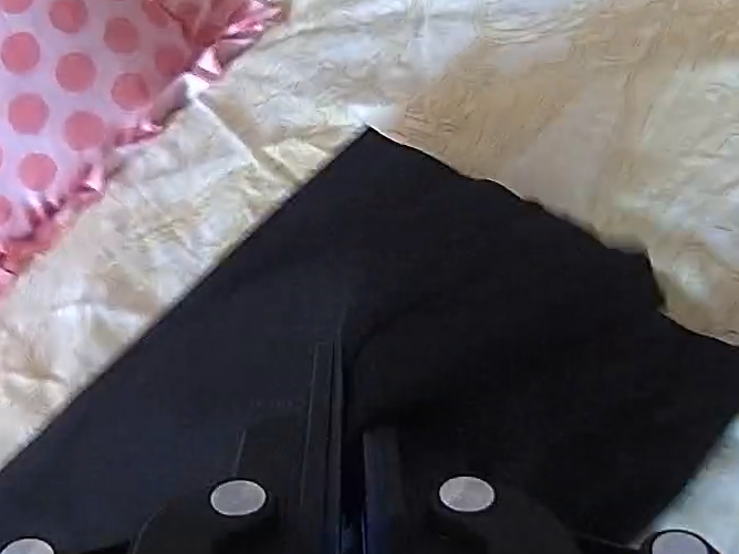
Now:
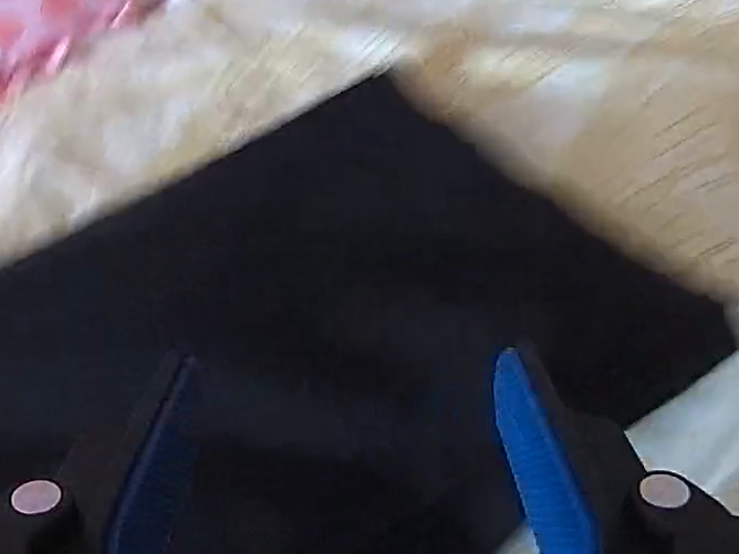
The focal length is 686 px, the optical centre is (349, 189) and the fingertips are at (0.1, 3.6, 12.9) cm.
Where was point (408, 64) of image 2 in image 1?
[423, 125]
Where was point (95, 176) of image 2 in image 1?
[149, 312]
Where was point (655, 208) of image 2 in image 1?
[686, 251]
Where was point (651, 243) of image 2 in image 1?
[686, 295]
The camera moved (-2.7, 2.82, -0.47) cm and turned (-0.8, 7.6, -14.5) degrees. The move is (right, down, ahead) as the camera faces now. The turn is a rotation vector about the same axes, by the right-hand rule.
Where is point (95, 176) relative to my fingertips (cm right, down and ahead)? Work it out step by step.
Match in image 1: (149, 312)
Lens distortion: small
With the camera's turn undone = (149, 312) rotated by (0.8, -7.6, 14.5) degrees = (22, 240)
Disparity in x = 22 - 95 = -73 px
Pixels from centre = 22 - 349 = -327 px
Depth = (focal length · move right - pixels from centre · move ahead) / disparity = (686 · (-2.7) - (-327) · (-0.47)) / (-73) = (-1852.2 - 153.69) / (-73) = -2005.89 / (-73) = 27.5 cm
Right of the camera ≈ -10.7 cm
Down from the camera ≈ -0.6 cm
Offset = (right, down, depth) - fingertips = (-10.7, -0.6, 27.5) - (0.1, 3.6, 12.9) = (-10.8, -4.2, 14.6) cm
If I closed now, would that point be between the fingertips? no
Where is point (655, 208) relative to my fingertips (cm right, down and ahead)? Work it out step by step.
Match in image 1: (686, 251)
Lens distortion: noticeable, but triangulation still works here
With the camera's turn undone = (686, 251) rotated by (0.8, -7.6, 14.5) degrees = (557, 305)
Disparity in x = 557 - 655 = -98 px
Pixels from centre = 557 - 349 = 208 px
Depth = (focal length · move right - pixels from centre · move ahead) / disparity = (686 · (-2.7) - 208 · (-0.47)) / (-98) = (-1852.2 - (-97.76)) / (-98) = -1754.44 / (-98) = 17.9 cm
Right of the camera ≈ 8.6 cm
Down from the camera ≈ 0.5 cm
Offset = (right, down, depth) - fingertips = (8.6, 0.5, 17.9) - (0.1, 3.6, 12.9) = (8.5, -3.1, 5.0) cm
If I closed now, would that point be between the fingertips? no
